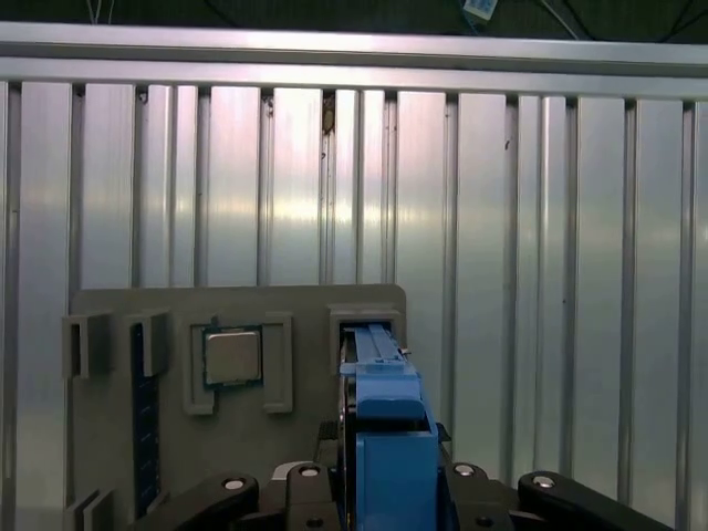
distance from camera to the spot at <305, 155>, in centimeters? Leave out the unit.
28.3

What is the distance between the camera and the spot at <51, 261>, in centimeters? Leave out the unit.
27.7

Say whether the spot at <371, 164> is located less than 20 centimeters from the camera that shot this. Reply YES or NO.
NO

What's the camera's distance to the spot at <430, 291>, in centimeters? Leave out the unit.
28.5

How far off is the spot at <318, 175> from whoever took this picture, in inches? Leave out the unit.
11.2

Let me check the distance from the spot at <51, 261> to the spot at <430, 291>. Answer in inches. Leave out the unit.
9.6

